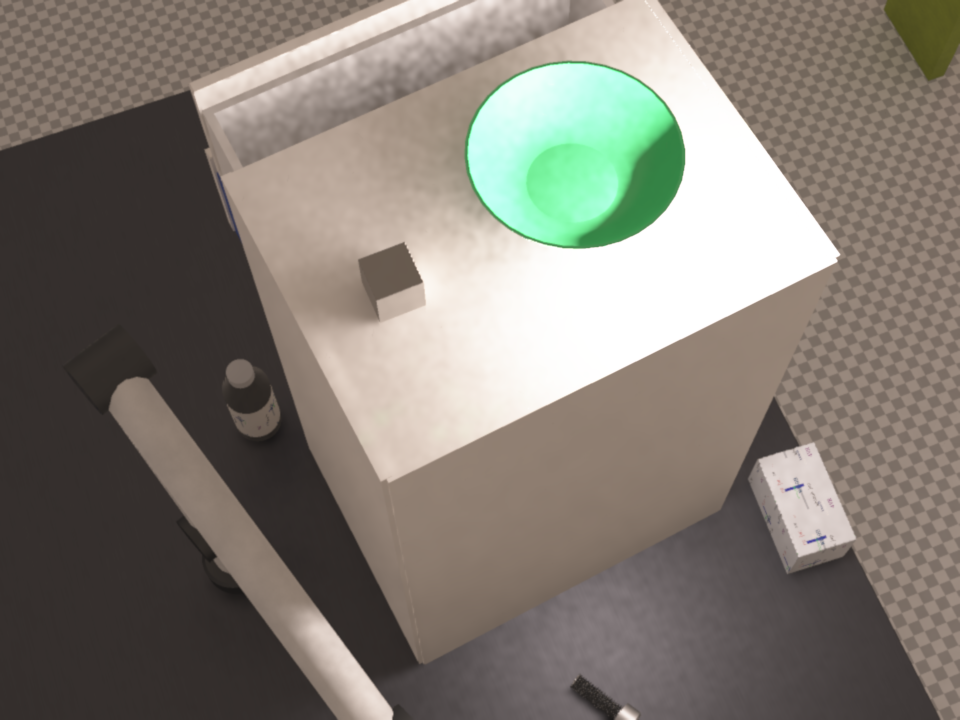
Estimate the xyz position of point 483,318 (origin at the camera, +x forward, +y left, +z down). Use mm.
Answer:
(1095, -3, -32)

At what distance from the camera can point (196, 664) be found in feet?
5.28

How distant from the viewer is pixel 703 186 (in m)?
1.14

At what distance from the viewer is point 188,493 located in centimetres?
126.4

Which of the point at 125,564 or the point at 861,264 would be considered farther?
the point at 861,264

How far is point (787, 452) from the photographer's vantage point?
1634 mm

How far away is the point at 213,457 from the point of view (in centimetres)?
171.0

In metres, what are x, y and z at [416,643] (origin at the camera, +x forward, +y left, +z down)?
(1.517, 0.068, 0.302)

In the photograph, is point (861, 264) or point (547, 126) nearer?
point (547, 126)

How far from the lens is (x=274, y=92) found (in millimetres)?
1235

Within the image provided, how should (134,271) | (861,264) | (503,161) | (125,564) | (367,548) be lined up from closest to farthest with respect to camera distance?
(503,161)
(367,548)
(125,564)
(134,271)
(861,264)

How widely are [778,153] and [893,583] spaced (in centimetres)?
92.9

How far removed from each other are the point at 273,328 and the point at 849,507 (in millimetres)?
1592

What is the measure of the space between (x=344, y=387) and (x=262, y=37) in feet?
7.17

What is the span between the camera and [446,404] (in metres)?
1.07

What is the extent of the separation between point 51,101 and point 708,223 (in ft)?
7.36

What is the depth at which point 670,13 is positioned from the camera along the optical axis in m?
3.12
